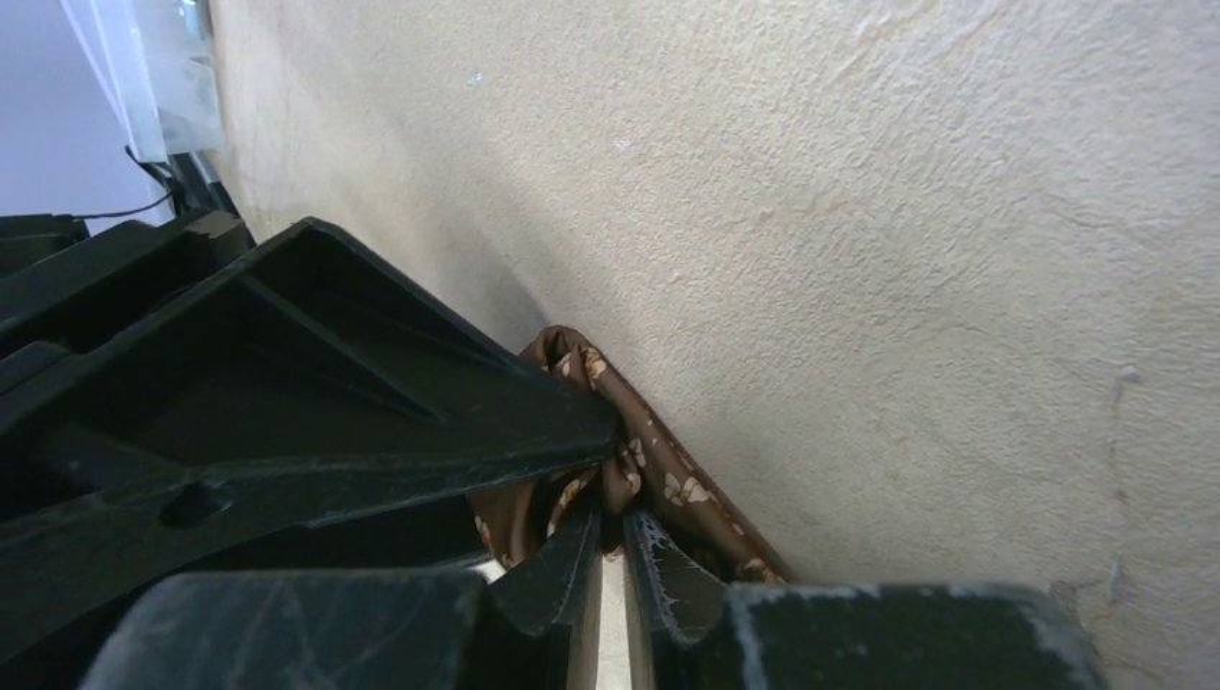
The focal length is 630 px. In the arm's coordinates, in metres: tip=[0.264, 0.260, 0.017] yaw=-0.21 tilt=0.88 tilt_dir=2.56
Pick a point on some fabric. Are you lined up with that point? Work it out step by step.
Fabric: at (649, 475)
Going straight down, the gripper lands at: (611, 507)
Offset right in the picture ≈ 0.009 m
Offset up in the picture ≈ 0.013 m
Picture right, in the arm's axes = (cos(yaw), sin(yaw)) = (cos(-0.21), sin(-0.21)) = (0.978, -0.208)
Picture up, in the arm's axes = (-sin(yaw), cos(yaw)) = (0.208, 0.978)
Move = offset right × picture right + offset up × picture up = 0.009 × (0.978, -0.208) + 0.013 × (0.208, 0.978) = (0.012, 0.011) m
New position = tip + move = (0.264, 0.260) + (0.012, 0.011) = (0.276, 0.271) m
Length of the move = √(0.012² + 0.011²) = 0.016 m
Lined up (within 0.02 m)? 0.016 < 0.02, so yes
